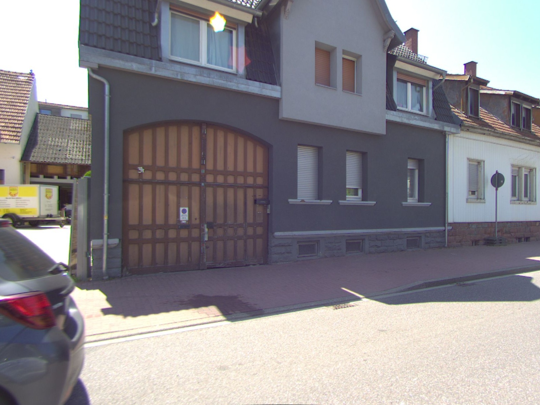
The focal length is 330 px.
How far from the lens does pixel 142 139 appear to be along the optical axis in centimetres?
763

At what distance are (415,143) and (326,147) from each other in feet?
13.0

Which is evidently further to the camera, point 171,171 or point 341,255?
point 341,255

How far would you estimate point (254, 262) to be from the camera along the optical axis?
8.87 m

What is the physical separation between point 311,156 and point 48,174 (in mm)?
20302

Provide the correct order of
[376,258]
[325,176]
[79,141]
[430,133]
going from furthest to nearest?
[79,141] > [430,133] > [325,176] > [376,258]

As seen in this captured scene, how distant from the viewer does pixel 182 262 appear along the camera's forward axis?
8025 mm

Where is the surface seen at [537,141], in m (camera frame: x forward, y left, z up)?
(15.40, -12.79, 2.82)

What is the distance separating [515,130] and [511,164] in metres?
1.51

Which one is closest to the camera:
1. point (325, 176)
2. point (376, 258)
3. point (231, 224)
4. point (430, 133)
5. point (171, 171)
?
point (171, 171)

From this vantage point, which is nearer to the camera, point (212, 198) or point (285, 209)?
point (212, 198)

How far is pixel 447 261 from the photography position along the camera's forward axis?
8.88m

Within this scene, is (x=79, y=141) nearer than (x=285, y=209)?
No

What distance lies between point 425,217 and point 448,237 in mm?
1603

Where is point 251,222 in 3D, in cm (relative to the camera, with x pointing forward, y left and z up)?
(893, 50, -51)

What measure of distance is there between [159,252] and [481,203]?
42.7 ft

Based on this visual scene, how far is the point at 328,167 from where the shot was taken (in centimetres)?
980

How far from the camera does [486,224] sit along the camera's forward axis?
45.5 ft

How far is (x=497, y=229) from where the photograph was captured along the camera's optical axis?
14.3m

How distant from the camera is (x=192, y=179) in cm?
818

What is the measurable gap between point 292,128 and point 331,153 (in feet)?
4.74

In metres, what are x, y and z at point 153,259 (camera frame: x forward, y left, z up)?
(7.72, 2.66, -1.25)

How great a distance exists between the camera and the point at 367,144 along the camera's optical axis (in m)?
10.5
